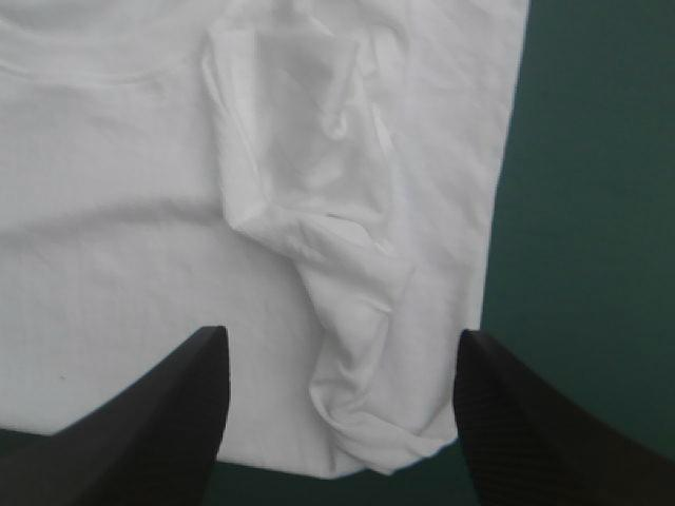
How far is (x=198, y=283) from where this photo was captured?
10.17 inches

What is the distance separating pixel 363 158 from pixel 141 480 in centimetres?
18.0

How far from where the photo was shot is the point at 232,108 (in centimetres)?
24.9

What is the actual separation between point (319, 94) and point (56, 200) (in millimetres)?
141

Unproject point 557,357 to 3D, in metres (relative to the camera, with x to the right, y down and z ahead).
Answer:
(0.105, 0.062, 0.250)

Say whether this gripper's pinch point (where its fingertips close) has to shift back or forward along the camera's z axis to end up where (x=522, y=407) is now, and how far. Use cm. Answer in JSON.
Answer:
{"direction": "back", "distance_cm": 3.7}

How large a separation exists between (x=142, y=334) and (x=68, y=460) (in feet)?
0.674

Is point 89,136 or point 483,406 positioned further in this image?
point 89,136

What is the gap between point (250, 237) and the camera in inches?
9.85

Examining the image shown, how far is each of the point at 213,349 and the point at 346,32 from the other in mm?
183

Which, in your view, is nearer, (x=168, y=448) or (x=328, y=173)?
(x=168, y=448)

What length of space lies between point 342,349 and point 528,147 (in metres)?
0.126

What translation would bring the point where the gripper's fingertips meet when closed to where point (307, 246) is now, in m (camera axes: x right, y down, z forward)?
(-0.014, -0.024, 0.110)

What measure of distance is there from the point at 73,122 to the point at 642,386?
0.301 metres

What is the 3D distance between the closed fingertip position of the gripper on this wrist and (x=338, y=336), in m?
0.102

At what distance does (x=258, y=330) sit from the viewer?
257 mm

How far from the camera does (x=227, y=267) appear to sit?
256 millimetres

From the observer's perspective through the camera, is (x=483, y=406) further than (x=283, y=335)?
No

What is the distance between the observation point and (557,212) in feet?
0.803

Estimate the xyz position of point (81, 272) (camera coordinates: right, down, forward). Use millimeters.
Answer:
(-128, 22, 264)

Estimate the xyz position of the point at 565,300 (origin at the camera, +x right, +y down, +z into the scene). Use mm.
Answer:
(108, 34, 248)

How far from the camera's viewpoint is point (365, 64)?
0.244 m

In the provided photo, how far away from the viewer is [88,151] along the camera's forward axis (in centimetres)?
25.8

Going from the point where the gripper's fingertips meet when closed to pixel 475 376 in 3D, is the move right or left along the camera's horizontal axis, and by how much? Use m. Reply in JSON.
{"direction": "right", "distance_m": 0.027}

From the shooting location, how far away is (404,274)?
8.91 inches
